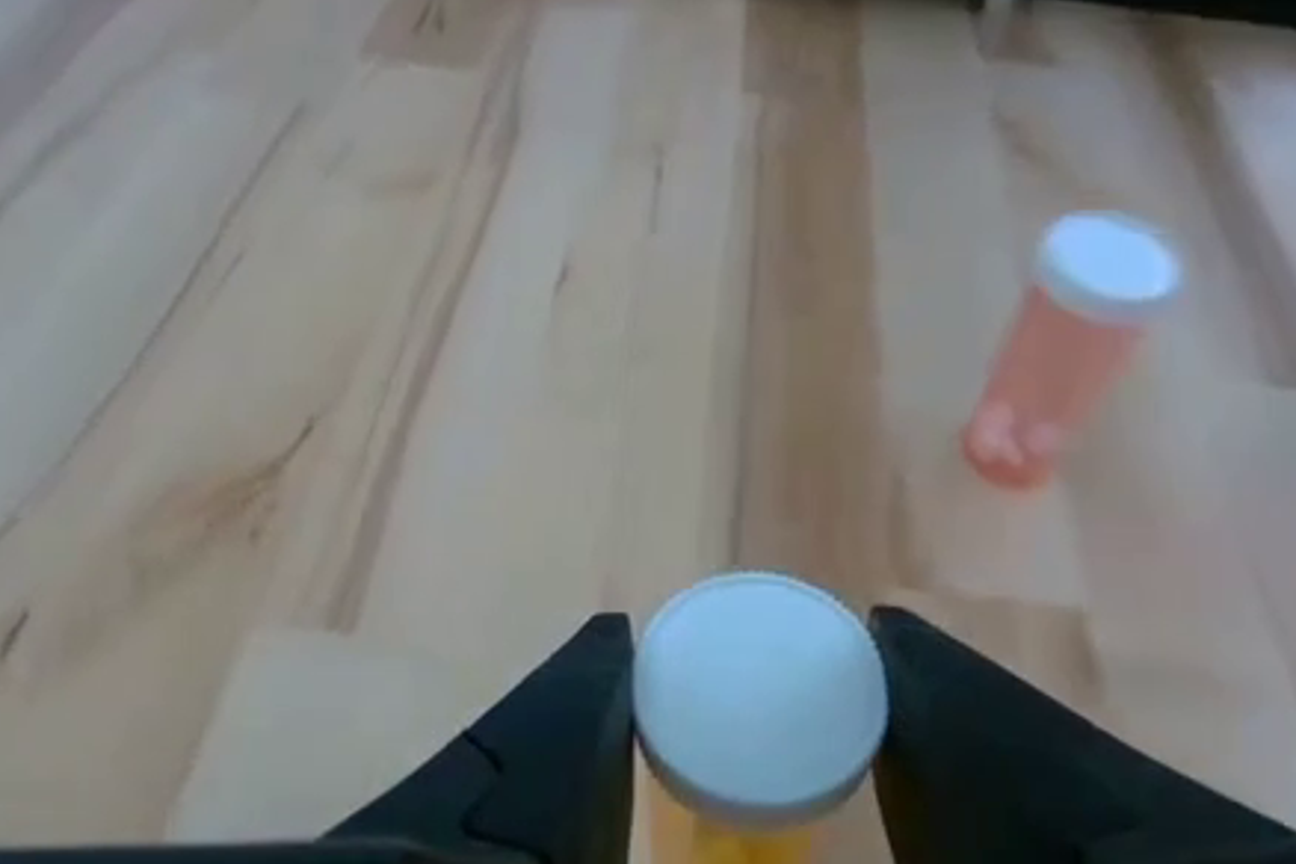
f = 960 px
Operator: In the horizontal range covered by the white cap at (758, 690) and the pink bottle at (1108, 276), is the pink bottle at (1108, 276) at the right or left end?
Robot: right
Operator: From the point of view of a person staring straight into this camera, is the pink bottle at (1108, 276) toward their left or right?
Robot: left
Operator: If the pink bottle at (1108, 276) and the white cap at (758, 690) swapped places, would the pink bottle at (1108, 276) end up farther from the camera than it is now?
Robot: no
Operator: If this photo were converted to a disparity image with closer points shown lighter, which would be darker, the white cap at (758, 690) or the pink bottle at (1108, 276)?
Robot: the pink bottle
